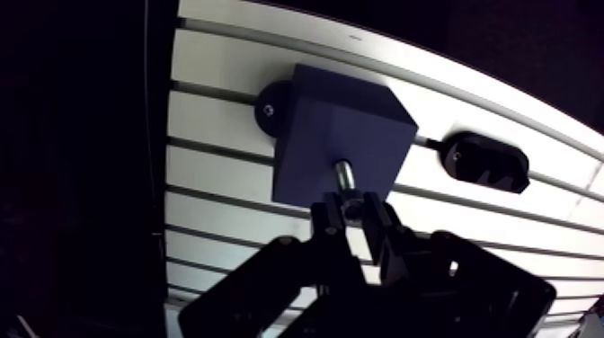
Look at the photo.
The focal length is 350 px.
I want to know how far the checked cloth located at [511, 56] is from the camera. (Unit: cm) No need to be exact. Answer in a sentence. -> There isn't a checked cloth in this view.
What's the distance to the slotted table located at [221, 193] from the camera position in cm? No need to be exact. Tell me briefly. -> Looks like 31 centimetres.
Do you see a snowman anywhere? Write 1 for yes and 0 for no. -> 0
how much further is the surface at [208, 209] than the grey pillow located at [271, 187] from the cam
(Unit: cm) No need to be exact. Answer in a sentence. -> The camera can't see the grey pillow from here.
